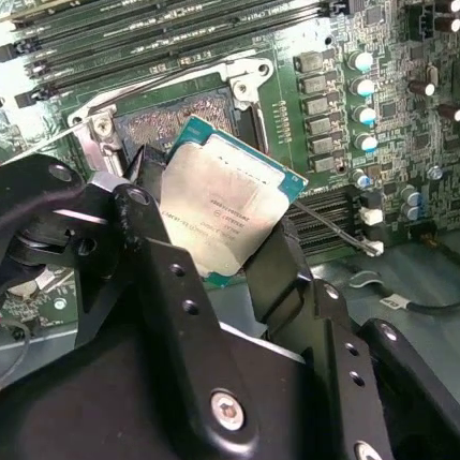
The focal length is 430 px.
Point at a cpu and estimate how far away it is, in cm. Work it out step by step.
Location: (220, 210)
Edges: (163, 173), (268, 235)
Span in pixels = √((268 − 163)² + (235 − 173)²) = 122 px
True span ≈ 4.3 cm
Distance = focal length × true span / span in pixels = 430 × 4.3 / 122 = 15.2 cm
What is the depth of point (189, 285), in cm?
8.7
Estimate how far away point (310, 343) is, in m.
0.104
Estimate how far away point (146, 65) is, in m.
0.200
